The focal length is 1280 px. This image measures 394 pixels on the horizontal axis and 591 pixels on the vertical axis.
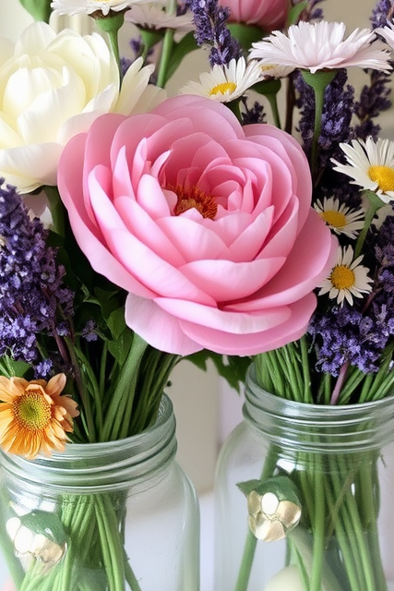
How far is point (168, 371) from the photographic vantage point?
2.04ft

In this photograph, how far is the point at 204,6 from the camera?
566mm

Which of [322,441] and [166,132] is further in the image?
[322,441]

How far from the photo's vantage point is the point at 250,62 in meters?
0.59

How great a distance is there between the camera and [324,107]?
0.60m

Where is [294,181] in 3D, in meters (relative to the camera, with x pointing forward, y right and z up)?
(0.53, 0.04, 0.05)

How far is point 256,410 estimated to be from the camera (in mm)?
663

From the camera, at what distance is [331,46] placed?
55 centimetres

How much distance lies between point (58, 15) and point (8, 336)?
0.34 metres

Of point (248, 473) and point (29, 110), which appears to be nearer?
point (29, 110)

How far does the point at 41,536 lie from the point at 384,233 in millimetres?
214

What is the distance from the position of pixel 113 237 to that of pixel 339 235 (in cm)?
14

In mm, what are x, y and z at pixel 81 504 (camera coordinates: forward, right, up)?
(606, -54, -98)

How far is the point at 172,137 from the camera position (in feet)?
1.75

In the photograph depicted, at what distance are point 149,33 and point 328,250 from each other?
169 mm

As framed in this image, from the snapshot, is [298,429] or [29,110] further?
[298,429]

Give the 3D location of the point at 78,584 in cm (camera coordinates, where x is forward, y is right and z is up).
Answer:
(62, -6, -14)

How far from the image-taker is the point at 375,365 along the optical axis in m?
0.59

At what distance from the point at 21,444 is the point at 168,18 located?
0.22m

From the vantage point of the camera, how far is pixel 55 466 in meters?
0.60

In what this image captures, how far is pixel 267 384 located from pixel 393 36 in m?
0.20
